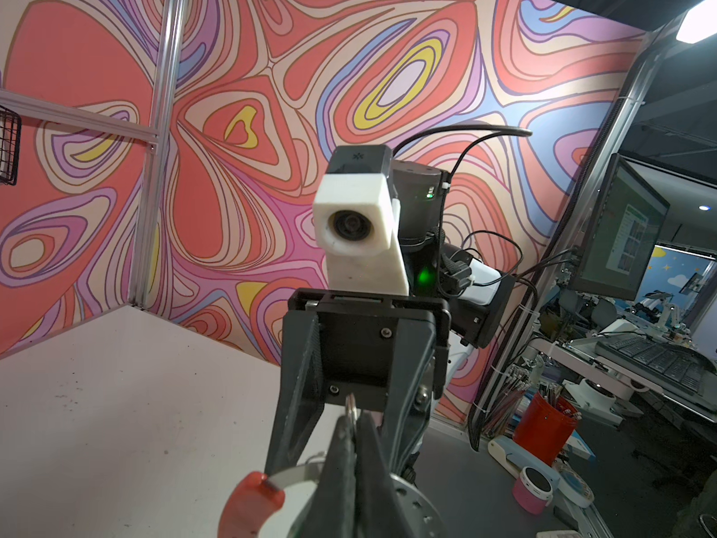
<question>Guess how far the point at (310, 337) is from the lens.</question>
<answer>163 mm</answer>
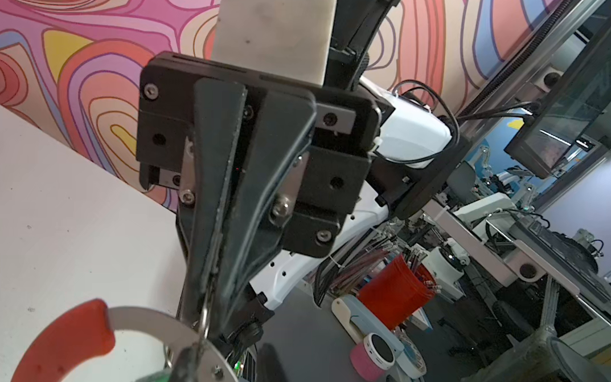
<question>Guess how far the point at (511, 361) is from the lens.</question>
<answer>2490 mm</answer>
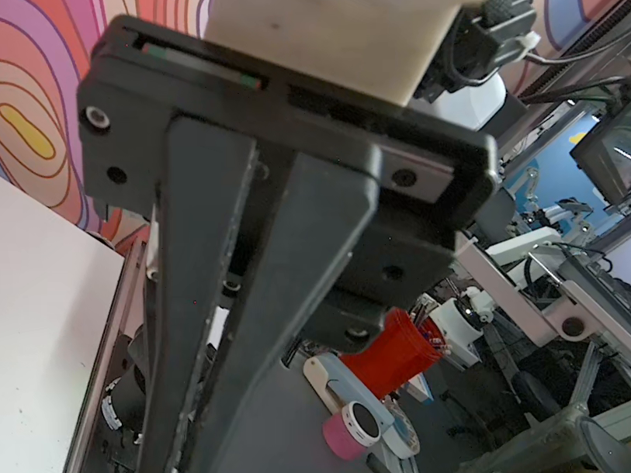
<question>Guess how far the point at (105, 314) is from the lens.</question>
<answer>608 mm</answer>
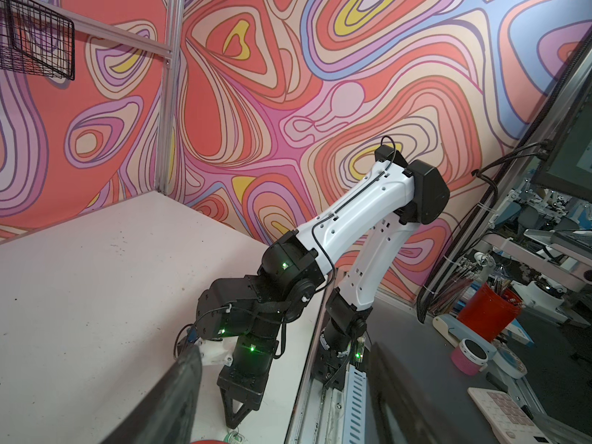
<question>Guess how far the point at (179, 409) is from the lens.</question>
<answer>77 mm</answer>
